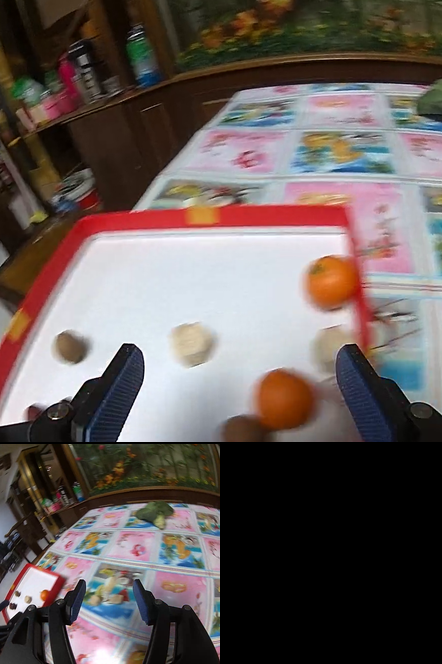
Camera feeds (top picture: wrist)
The physical width of the orange at pixel (330, 280) comes out to 36 mm.
Seen from the camera, the orange at pixel (330, 280) lies at a depth of 186 mm.
The vector from the orange at pixel (330, 280) to the red-rimmed white tray at pixel (209, 217) has a length of 127 mm.
